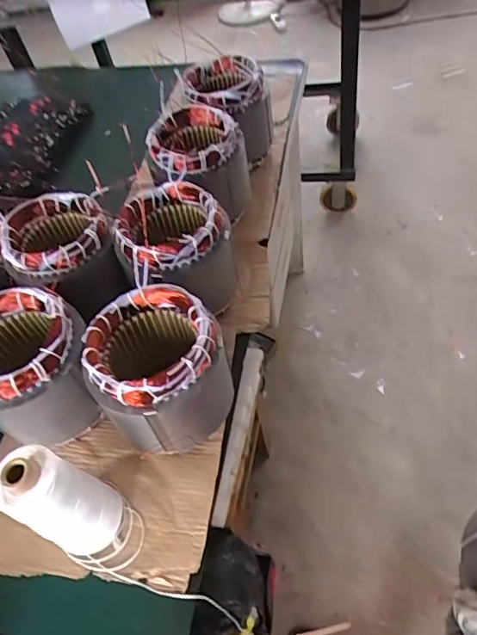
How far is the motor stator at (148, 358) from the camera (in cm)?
56.6
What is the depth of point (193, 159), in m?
0.699
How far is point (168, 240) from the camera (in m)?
0.605
